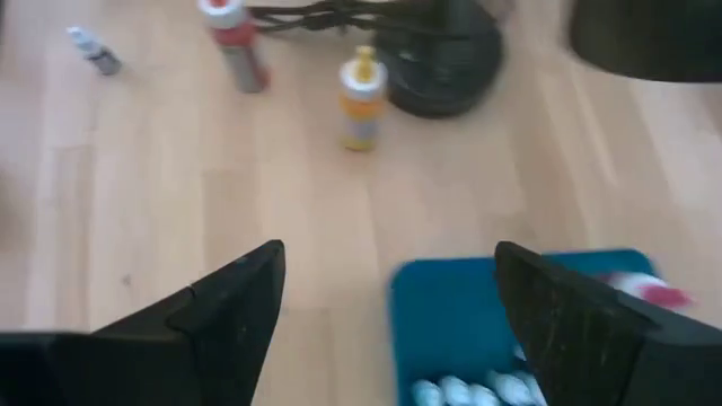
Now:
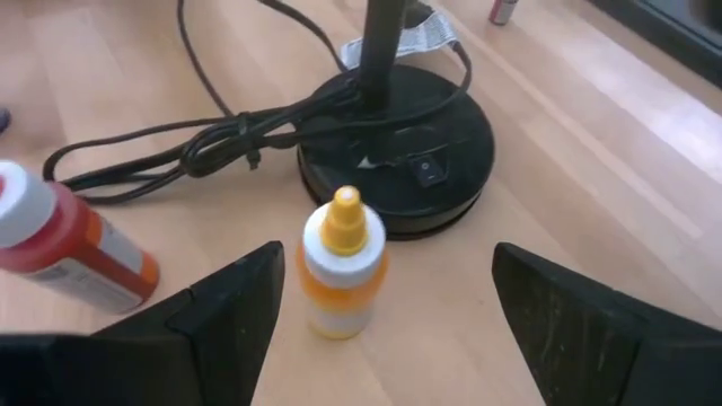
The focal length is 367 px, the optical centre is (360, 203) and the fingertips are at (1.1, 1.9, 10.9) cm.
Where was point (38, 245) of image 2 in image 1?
[230, 34]
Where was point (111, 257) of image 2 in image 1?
[253, 54]
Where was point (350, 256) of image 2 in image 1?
[365, 83]
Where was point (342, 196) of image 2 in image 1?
[364, 49]
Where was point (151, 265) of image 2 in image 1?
[268, 72]
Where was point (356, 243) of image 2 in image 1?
[369, 76]
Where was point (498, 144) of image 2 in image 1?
[505, 76]
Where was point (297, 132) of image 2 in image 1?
[374, 22]
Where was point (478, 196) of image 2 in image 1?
[472, 104]
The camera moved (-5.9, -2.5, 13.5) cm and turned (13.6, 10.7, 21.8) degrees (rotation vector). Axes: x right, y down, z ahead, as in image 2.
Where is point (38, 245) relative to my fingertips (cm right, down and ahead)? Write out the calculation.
In image 1: (230, 34)
Lens distortion: small
With the camera's turn undone = (230, 34) rotated by (-13.6, -10.7, -21.8) degrees = (118, 191)
Parallax in x = 118 - 38 = 80 px
Pixels from centre = 118 - 360 = -242 px
Depth = (focal length · move right - pixels from centre · move ahead) / parallax = (367 · (-5.9) - (-242) · 13.5) / 80 = (-2165.3 - (-3267)) / 80 = 1101.7 / 80 = 13.8 cm
Right of the camera = (x - centre x) · depth / focal length = (38 - 360) · 13.8 / 367 = -12.1 cm
Down from the camera = (y - centre y) · depth / focal length = (245 - 203) · 13.8 / 367 = 1.6 cm
Offset = (right, down, depth) - fingertips = (-12.1, 1.6, 13.8) - (1.1, 1.9, 10.9) = (-13.2, -0.3, 2.9) cm
Would the fingertips close on that exact spot? no
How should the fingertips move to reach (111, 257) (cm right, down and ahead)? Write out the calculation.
In image 1: (253, 54)
Lens distortion: small
With the camera's turn undone = (253, 54) rotated by (-13.6, -10.7, -21.8) degrees = (148, 202)
Parallax in y = 202 - 257 = -55 px
Pixels from centre = 202 - 203 = -1 px
Depth = (focal length · move down - pixels from centre · move ahead) / parallax = (367 · (-2.5) - (-1) · 13.5) / (-55) = (-917.5 - (-13.5)) / (-55) = -904 / (-55) = 16.4 cm
Right of the camera ≈ -11.3 cm
Down from the camera ≈ 2.5 cm
Offset = (right, down, depth) - fingertips = (-11.3, 2.5, 16.4) - (1.1, 1.9, 10.9) = (-12.4, 0.6, 5.5) cm
Would the fingertips close on that exact spot? no
